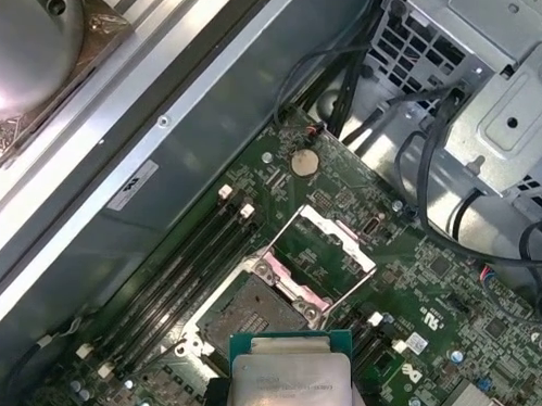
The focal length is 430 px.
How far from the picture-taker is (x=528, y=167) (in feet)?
0.769

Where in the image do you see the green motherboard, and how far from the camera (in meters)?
(445, 294), 0.305 meters

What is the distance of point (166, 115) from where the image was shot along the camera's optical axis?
0.562 feet

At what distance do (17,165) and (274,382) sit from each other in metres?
0.298

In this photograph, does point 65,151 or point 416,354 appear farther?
point 65,151

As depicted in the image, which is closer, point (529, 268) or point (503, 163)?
point (503, 163)

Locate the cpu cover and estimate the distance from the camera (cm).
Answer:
[326, 249], 31.0 cm

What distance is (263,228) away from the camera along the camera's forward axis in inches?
12.33

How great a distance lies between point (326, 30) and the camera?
287mm

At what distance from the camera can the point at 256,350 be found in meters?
0.154

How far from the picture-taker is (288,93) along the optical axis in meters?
0.317

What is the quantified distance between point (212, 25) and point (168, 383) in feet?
0.768

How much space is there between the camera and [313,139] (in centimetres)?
31.9

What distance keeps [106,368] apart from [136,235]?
9.9 centimetres

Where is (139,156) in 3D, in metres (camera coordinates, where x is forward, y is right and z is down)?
(0.169, -0.051, -0.018)

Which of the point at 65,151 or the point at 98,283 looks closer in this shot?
the point at 98,283

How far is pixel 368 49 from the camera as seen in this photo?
320 millimetres

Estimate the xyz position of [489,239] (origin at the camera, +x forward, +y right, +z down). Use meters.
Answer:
(0.323, 0.164, 0.027)

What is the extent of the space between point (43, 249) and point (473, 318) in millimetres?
276
